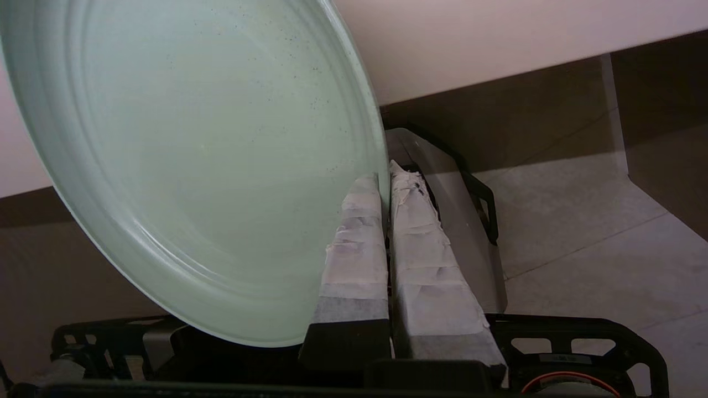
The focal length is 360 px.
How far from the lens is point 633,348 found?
300 millimetres

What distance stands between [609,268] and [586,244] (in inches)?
3.96

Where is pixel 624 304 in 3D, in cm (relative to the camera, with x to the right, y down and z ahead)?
(78.4, 30.2, 102.6)

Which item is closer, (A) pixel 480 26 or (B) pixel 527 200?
(A) pixel 480 26

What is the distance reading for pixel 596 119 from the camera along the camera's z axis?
2.837ft

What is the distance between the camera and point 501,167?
3.206ft

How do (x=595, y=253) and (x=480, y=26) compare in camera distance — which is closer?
(x=480, y=26)

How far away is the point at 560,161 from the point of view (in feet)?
3.04

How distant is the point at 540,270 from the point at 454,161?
0.46 meters

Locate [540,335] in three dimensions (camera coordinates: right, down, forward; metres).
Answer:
(0.171, 0.125, 0.328)

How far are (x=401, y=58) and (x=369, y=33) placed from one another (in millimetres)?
22

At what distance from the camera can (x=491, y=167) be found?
983 mm

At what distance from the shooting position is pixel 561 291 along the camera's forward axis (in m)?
1.07

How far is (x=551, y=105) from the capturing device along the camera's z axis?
2.888 ft

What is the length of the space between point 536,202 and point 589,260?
0.788 feet

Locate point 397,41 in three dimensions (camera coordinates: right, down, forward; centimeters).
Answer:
(2.2, -8.4, 18.6)

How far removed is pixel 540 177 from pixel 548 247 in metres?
0.22

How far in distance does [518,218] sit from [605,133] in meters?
0.30

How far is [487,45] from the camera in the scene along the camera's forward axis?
0.17 meters

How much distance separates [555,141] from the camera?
2.990 feet

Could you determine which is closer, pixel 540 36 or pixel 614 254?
pixel 540 36
